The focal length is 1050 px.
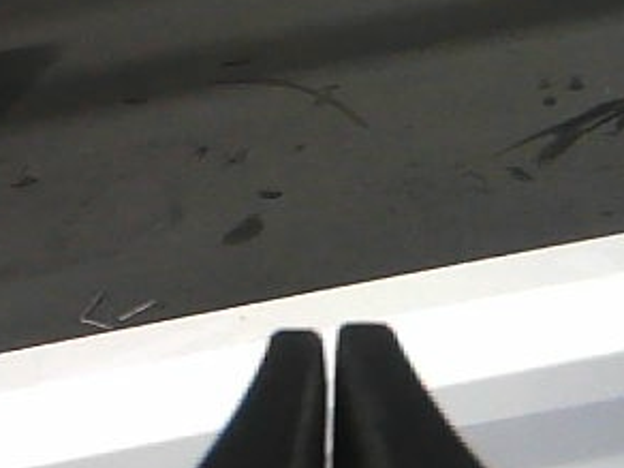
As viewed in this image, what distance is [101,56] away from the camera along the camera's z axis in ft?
2.633

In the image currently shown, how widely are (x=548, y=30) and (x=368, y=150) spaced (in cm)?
19.0

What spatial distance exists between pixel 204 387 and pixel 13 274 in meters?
0.172

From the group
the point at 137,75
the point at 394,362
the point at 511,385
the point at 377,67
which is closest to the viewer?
the point at 394,362

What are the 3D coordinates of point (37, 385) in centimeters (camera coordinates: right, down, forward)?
(-9.9, 5.4, 39.1)

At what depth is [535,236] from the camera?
1.499ft

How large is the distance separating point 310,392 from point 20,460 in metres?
0.293

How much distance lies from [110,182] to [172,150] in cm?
4.3

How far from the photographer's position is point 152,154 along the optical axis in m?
0.611

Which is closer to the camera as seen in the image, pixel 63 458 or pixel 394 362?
pixel 394 362

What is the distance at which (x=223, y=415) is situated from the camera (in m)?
0.369

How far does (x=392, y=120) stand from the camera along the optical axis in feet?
1.941

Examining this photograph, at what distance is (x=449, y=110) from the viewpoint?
59.3cm

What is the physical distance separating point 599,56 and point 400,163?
166 mm

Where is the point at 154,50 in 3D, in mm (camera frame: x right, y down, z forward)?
(-120, -140, 796)

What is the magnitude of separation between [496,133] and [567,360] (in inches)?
8.41

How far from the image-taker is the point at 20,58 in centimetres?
83.4

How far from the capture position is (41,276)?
0.503 metres

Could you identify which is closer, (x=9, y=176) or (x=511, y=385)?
(x=511, y=385)

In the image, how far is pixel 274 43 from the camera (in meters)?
0.755

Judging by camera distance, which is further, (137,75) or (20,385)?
(137,75)

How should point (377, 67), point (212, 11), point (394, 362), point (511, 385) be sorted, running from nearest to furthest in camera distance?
point (394, 362), point (511, 385), point (377, 67), point (212, 11)

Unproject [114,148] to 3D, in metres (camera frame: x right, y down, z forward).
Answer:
(-0.118, -0.051, 0.629)
